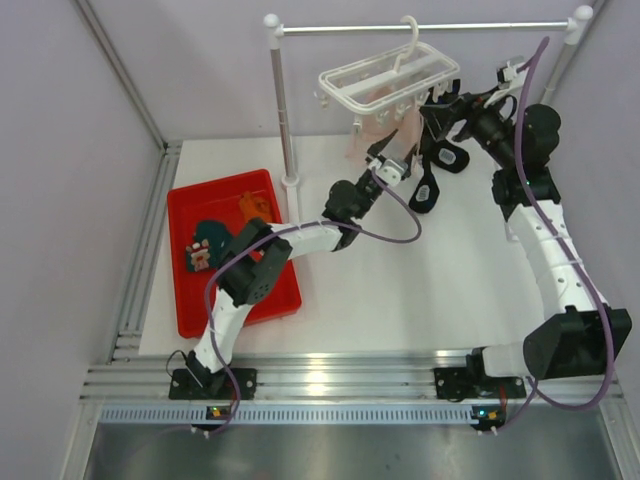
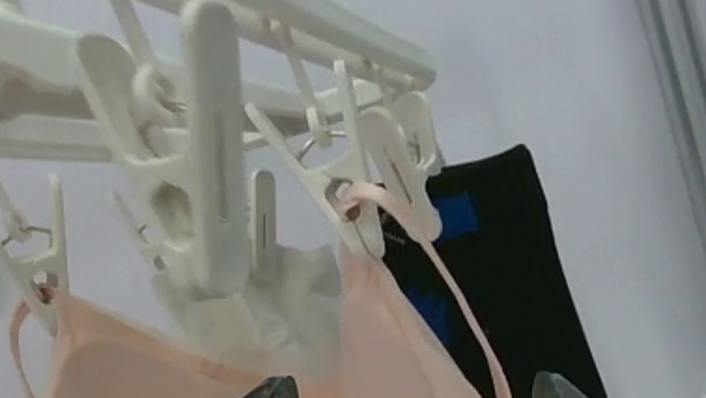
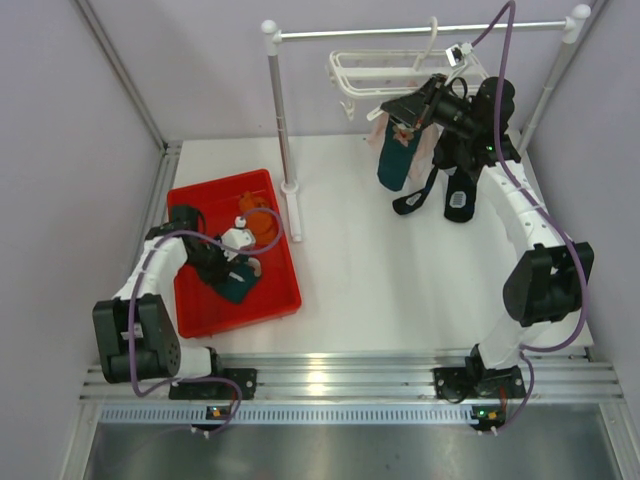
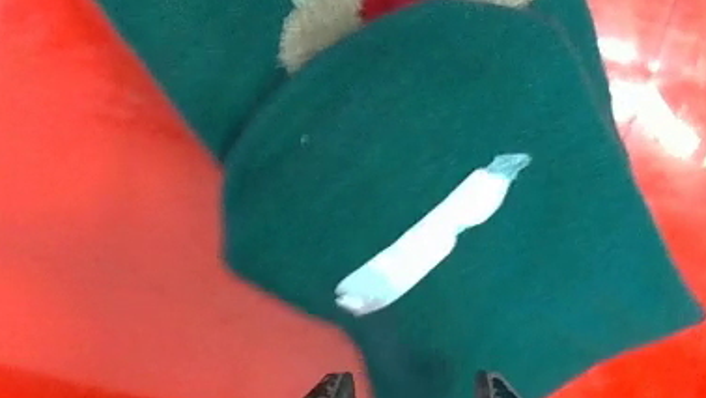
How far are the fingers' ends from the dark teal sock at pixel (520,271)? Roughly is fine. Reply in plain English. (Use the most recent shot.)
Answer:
From the end effector fingertips to the dark teal sock at pixel (520,271) it is 3 centimetres.
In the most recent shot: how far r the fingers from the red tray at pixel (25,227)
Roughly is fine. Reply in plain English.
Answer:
The red tray at pixel (25,227) lies roughly 11 centimetres from the fingertips.
